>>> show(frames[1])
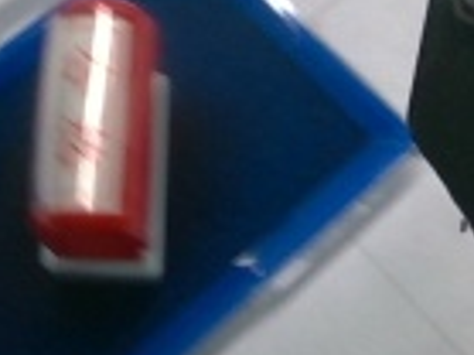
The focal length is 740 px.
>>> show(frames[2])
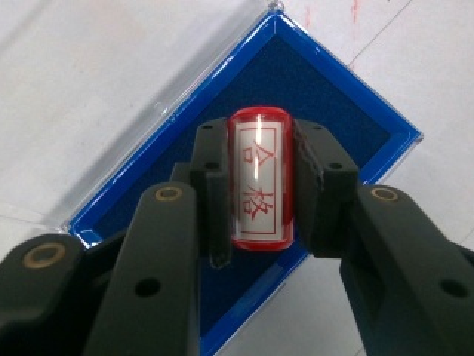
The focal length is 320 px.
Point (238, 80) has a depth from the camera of 14.0 centimetres.
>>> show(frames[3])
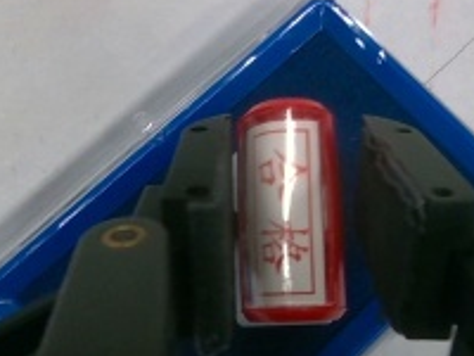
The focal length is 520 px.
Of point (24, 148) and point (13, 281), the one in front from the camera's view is point (13, 281).
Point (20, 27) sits 17.5 centimetres from the camera.
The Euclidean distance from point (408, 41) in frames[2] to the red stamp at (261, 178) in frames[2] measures 11.0 centimetres.
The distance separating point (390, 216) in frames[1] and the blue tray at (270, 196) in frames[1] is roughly 3.4 centimetres.
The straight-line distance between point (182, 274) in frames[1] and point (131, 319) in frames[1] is 1.4 centimetres.
